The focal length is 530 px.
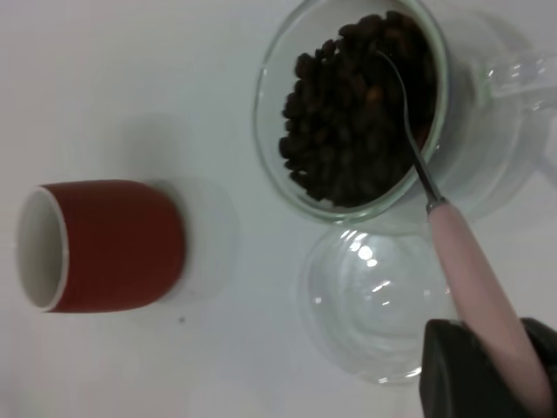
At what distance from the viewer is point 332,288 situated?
0.961 feet

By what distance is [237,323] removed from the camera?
1.131 ft

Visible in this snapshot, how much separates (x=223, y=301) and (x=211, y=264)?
0.03 metres

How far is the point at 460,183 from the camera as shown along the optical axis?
0.791ft

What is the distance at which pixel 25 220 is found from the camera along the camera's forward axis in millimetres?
357

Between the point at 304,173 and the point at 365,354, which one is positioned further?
the point at 365,354

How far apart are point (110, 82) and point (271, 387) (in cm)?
27.5

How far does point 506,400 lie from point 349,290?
0.20 metres

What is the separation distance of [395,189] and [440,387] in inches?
4.32

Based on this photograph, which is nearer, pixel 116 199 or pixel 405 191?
pixel 405 191

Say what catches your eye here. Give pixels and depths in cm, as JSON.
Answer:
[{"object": "pink spoon", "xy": [475, 279], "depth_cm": 12.4}]

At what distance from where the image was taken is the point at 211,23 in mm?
353

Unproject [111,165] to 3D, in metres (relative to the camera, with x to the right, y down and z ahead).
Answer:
(-0.134, -0.040, 0.439)

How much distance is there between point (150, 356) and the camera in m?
0.41

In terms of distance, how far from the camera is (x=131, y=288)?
347 mm

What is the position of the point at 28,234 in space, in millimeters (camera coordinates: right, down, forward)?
(-165, 14, 359)

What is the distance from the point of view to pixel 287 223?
0.31 metres

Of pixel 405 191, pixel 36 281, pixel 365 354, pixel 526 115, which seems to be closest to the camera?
pixel 405 191
